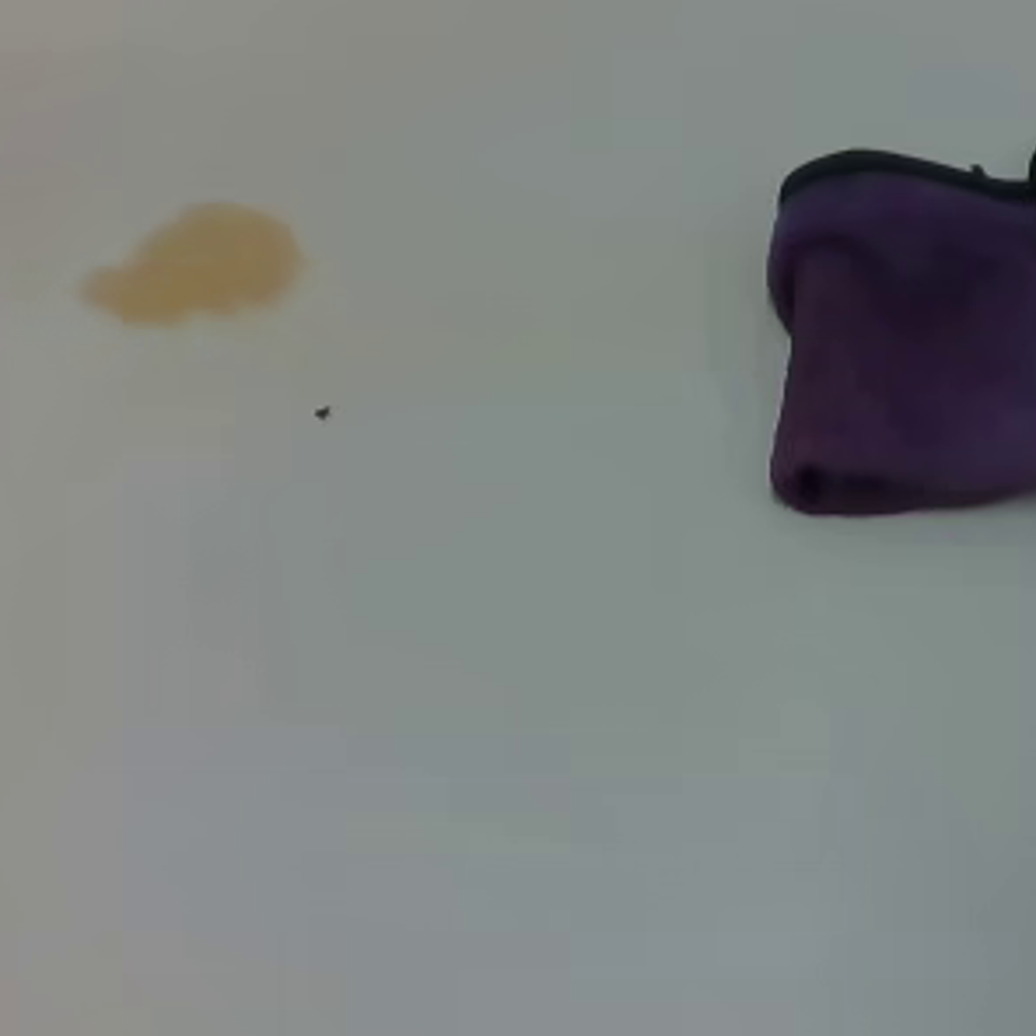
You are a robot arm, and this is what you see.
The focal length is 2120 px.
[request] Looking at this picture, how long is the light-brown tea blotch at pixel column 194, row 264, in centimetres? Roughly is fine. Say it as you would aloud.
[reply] six centimetres
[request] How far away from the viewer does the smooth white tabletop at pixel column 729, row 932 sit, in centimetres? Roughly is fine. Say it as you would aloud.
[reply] fifty-two centimetres
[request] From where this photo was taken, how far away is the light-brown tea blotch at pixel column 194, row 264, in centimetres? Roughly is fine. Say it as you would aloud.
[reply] sixty-three centimetres
